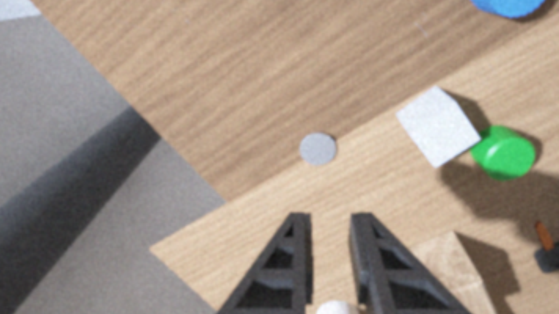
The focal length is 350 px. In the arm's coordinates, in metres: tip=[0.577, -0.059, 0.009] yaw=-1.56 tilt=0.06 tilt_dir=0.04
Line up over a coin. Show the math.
Coin: at (317, 148)
Where the gripper would land: (316, 114)
Offset right in the image: about 0.001 m
Offset up in the image: about -0.021 m
Image right, in the arm's axes = (cos(yaw), sin(yaw)) = (cos(-1.56), sin(-1.56)) = (0.011, -1.000)
Image up, in the arm's axes = (-sin(yaw), cos(yaw)) = (1.000, 0.011)
Move = offset right * image right + offset up * image up = 0.001 * (0.011, -1.000) + (-0.021) * (1.000, 0.011) = (-0.021, -0.001) m
New position = tip + move = (0.577, -0.059) + (-0.021, -0.001) = (0.556, -0.060) m
Length of the move = sqrt((-0.021)^2 + (-0.001)^2) = 0.021 m
Lined up before the move (within 0.02 m)? 0.021 >= 0.02, so no
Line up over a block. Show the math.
Block: at (437, 126)
Where the gripper would land: (316, 114)
Offset right in the image: about 0.059 m
Offset up in the image: about 0.004 m
Image right, in the arm's axes = (cos(yaw), sin(yaw)) = (cos(-1.56), sin(-1.56)) = (0.011, -1.000)
Image up, in the arm's axes = (-sin(yaw), cos(yaw)) = (1.000, 0.011)
Move = offset right * image right + offset up * image up = 0.059 * (0.011, -1.000) + 0.004 * (1.000, 0.011) = (0.005, -0.059) m
New position = tip + move = (0.577, -0.059) + (0.005, -0.059) = (0.582, -0.118) m
Length of the move = sqrt(0.005^2 + (-0.059)^2) = 0.059 m
Lined up before the move (within 0.02 m)? 0.059 >= 0.02, so no
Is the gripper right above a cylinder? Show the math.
Cylinder: at (503, 153)
Where the gripper would land: (316, 114)
Offset right in the image: about 0.100 m
Offset up in the image: about -0.013 m
Image right, in the arm's axes = (cos(yaw), sin(yaw)) = (cos(-1.56), sin(-1.56)) = (0.011, -1.000)
Image up, in the arm's axes = (-sin(yaw), cos(yaw)) = (1.000, 0.011)
Move = offset right * image right + offset up * image up = 0.100 * (0.011, -1.000) + (-0.013) * (1.000, 0.011) = (-0.012, -0.100) m
New position = tip + move = (0.577, -0.059) + (-0.012, -0.100) = (0.565, -0.159) m
Length of the move = sqrt((-0.012)^2 + (-0.100)^2) = 0.101 m
Lined up (within 0.02 m)? 0.101 >= 0.02, so no
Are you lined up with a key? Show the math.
Key: at (551, 251)
Where the gripper would land: (316, 114)
Offset right in the image: about 0.164 m
Offset up in the image: about -0.099 m
Image right, in the arm's axes = (cos(yaw), sin(yaw)) = (cos(-1.56), sin(-1.56)) = (0.011, -1.000)
Image up, in the arm's axes = (-sin(yaw), cos(yaw)) = (1.000, 0.011)
Move = offset right * image right + offset up * image up = 0.164 * (0.011, -1.000) + (-0.099) * (1.000, 0.011) = (-0.097, -0.165) m
New position = tip + move = (0.577, -0.059) + (-0.097, -0.165) = (0.480, -0.224) m
Length of the move = sqrt((-0.097)^2 + (-0.165)^2) = 0.191 m
Lined up (within 0.02 m)? 0.191 >= 0.02, so no
